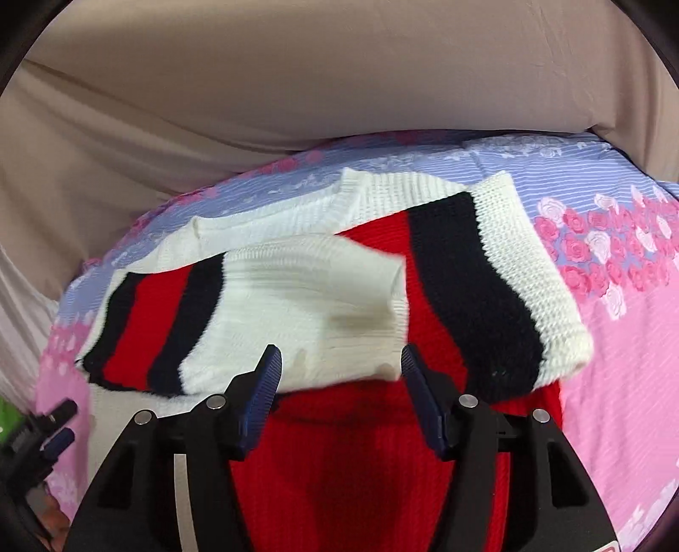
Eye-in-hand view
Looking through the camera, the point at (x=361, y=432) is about 13.7 cm away.
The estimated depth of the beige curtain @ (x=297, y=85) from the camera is 23.8 cm.
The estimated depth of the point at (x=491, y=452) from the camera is 5.2 cm.
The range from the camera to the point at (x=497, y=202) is 18.2 cm.
